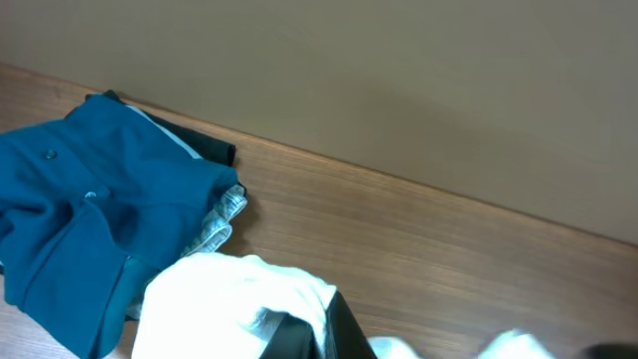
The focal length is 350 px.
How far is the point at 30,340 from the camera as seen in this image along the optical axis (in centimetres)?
38.9

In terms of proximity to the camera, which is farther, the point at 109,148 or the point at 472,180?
the point at 472,180

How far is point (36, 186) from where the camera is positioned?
34.1 centimetres

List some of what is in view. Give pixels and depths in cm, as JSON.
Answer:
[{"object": "wall", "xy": [410, 76], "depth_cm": 41.3}, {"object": "grey garment", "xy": [220, 222], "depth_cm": 42.2}, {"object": "blue garment", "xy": [74, 214], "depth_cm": 35.2}]

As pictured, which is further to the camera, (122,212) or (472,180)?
(472,180)

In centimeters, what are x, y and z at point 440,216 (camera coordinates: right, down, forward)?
(20.5, 6.3, 58.6)

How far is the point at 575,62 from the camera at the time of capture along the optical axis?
353mm

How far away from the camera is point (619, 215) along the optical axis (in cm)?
57.5

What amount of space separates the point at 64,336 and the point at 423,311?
1.404ft

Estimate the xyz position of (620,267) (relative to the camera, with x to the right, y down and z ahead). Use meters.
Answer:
(0.545, 0.159, 0.619)

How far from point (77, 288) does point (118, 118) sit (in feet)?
0.73

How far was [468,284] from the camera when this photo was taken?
0.54 m

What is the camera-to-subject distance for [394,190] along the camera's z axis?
1.936 ft

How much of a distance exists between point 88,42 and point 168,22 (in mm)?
144

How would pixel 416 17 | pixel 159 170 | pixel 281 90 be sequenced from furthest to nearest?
pixel 281 90
pixel 159 170
pixel 416 17

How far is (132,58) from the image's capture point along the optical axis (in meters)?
0.48

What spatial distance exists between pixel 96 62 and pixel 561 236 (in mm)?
811

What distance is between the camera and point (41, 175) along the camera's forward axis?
0.35 metres
